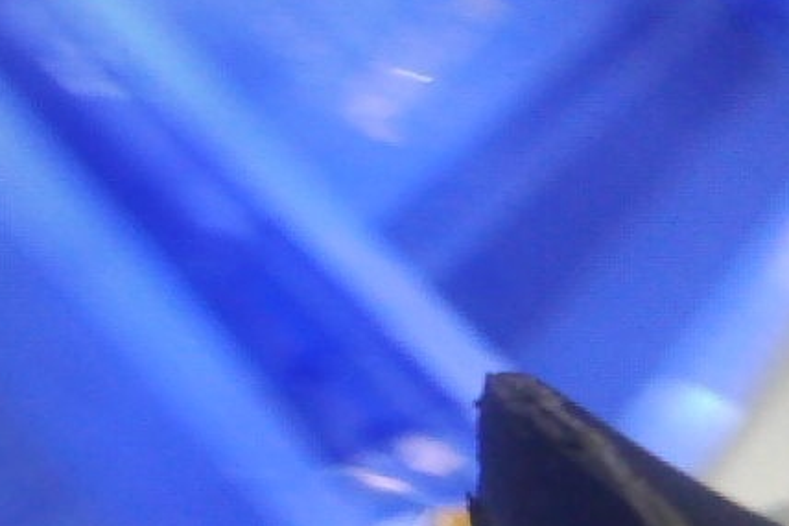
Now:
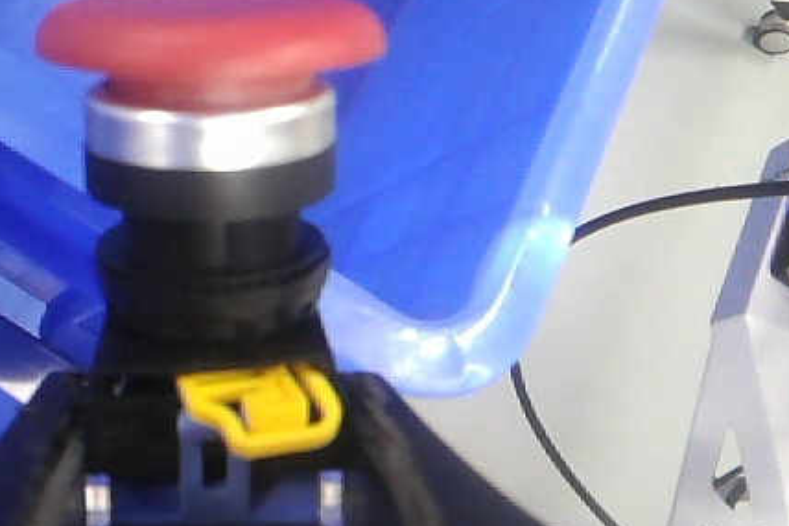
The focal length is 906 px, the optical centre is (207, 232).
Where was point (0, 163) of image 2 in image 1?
[294, 253]
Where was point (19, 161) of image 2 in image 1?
[308, 255]
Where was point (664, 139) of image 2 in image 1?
out of view
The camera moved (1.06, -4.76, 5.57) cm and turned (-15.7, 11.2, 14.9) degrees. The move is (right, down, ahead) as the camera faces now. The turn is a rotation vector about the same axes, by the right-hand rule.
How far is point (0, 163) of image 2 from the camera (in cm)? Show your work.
Match in image 1: (294, 253)
Lens distortion: small
With the camera's turn undone = (294, 253) rotated by (15.7, -11.2, -14.9) degrees = (86, 1)
Disparity in y = 1 − 163 = -162 px
Pixels from centre = 1 − 232 = -231 px
Depth = (focal length × move down − pixels from centre × move ahead) ÷ disparity = (906 × (-4.76) − (-231) × 5.57) ÷ (-162) = (-4312.56 − (-1286.67)) ÷ (-162) = -3025.89 ÷ (-162) = 18.7 cm
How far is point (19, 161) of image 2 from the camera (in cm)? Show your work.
Match in image 1: (308, 255)
Lens distortion: small
With the camera's turn undone = (308, 255) rotated by (15.7, -11.2, -14.9) degrees = (101, 0)
Disparity in y = 0 − 161 = -161 px
Pixels from centre = 0 − 232 = -232 px
Depth = (focal length × move down − pixels from centre × move ahead) ÷ disparity = (906 × (-4.76) − (-232) × 5.57) ÷ (-161) = (-4312.56 − (-1292.24)) ÷ (-161) = -3020.32 ÷ (-161) = 18.8 cm
